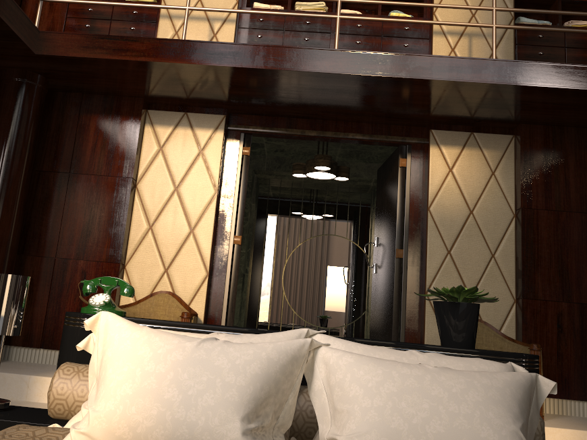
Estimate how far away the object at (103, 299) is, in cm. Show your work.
Edges: (80, 291), (134, 291)
Actual size ~ 19.0 cm
Size in pixels = 134 - 80 = 54 px
Focal length ~ 600 px
Depth = focal length * actual size / size in pixels = 600 * 19.0 / 54 = 211.1 cm
